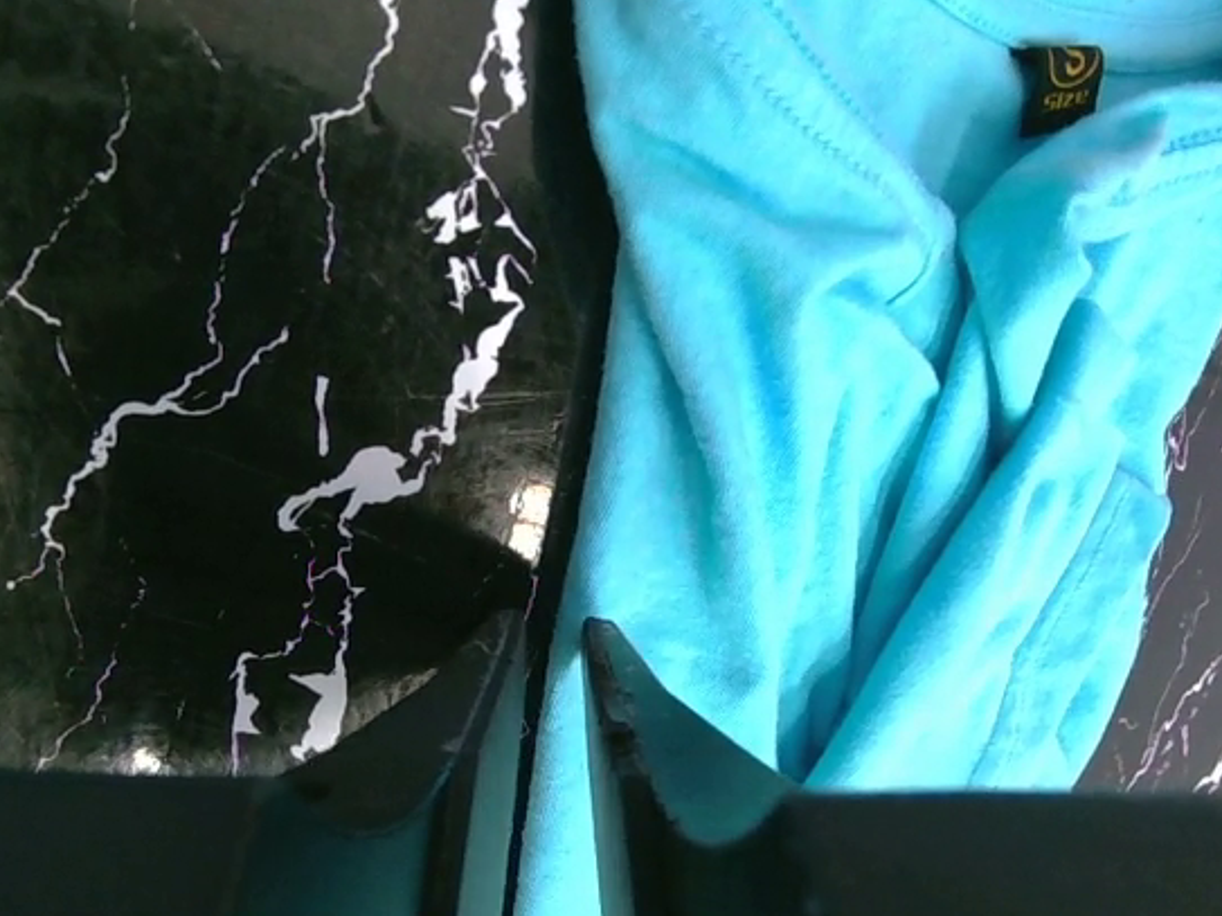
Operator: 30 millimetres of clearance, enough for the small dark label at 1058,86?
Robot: Yes.
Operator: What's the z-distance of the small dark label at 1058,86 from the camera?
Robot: 16.7 centimetres.
